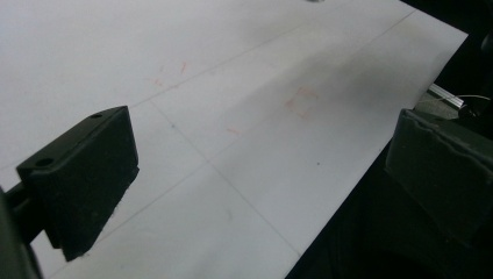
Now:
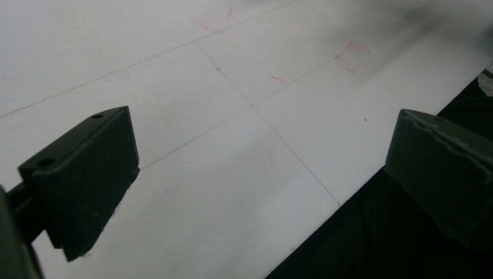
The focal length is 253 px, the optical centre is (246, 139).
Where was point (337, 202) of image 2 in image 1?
[297, 253]
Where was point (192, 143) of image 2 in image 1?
[148, 208]
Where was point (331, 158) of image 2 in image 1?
[289, 207]
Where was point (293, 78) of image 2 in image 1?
[248, 129]
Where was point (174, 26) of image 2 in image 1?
[128, 85]
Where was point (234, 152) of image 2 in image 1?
[192, 213]
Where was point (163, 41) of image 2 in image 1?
[116, 101]
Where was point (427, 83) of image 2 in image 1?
[371, 121]
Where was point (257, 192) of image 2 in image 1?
[217, 253]
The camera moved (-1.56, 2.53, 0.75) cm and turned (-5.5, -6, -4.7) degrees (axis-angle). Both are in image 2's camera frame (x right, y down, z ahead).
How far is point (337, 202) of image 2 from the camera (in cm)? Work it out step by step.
In image 1: (297, 253)
Lens distortion: small
Corrected for the turn = (297, 253) rotated by (5.5, 6, 4.7) degrees = (314, 232)
Shift in y = 232 - 202 = 30 px
Pixels from centre = 232 - 139 = 93 px
Depth = (focal length * move down - pixels from centre * move ahead) / shift = (253 * 2.53 - 93 * 0.75) / 30 = (640.09 - 69.75) / 30 = 570.34 / 30 = 19.0 cm
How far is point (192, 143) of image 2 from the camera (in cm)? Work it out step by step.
In image 1: (148, 208)
Lens distortion: small
Corrected for the turn = (148, 208) rotated by (5.5, 6, 4.7) degrees = (175, 174)
Shift in y = 174 - 143 = 31 px
Pixels from centre = 174 - 139 = 35 px
Depth = (focal length * move down - pixels from centre * move ahead) / shift = (253 * 2.53 - 35 * 0.75) / 31 = (640.09 - 26.25) / 31 = 613.84 / 31 = 19.8 cm
